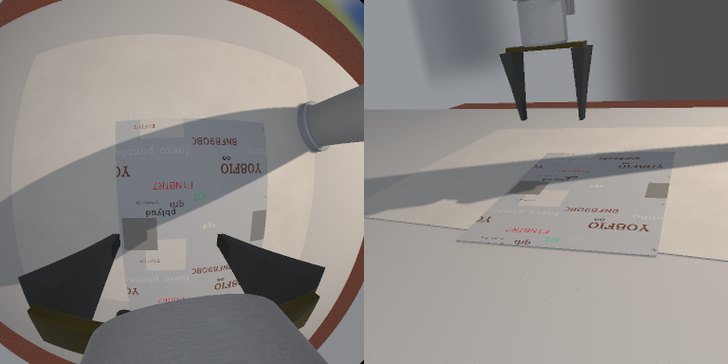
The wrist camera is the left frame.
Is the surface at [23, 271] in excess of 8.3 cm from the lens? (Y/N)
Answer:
Y.
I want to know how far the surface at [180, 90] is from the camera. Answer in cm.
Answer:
The camera is 21 cm from the surface at [180, 90].
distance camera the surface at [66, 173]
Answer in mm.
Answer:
About 192 mm.
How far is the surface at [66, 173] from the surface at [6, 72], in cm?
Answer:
Somewhere around 31 cm.
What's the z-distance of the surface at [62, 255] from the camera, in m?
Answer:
About 0.20 m from the camera.
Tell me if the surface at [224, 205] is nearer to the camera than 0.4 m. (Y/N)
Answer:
Y.
